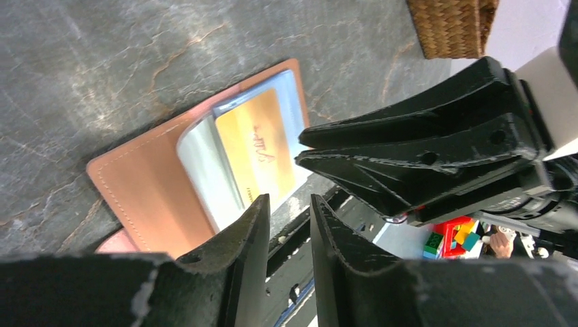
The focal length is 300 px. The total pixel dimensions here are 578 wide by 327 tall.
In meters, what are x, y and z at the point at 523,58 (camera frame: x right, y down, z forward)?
(0.441, -0.203, 0.560)

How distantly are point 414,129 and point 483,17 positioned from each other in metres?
0.395

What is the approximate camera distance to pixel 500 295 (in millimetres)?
31

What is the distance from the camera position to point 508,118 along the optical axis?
0.140 m

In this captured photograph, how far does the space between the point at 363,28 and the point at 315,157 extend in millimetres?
190

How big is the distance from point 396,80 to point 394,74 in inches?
0.48

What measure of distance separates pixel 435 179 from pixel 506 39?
0.555m

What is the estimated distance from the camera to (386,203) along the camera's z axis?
20.8 cm

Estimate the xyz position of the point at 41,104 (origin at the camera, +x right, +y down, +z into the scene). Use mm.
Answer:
(-104, -25, 120)

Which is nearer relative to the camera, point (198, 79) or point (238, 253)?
point (238, 253)

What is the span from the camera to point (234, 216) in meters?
0.209

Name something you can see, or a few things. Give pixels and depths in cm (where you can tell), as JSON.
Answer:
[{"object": "gold card", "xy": [262, 153], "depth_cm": 21.0}, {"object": "glossy clear sleeve", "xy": [204, 170]}]

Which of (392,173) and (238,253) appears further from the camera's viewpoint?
(392,173)

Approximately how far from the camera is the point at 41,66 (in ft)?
0.386

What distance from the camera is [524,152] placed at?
0.445 ft

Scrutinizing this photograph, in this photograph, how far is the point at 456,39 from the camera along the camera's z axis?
0.402 m

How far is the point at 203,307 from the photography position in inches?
1.83

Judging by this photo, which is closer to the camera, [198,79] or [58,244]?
[58,244]
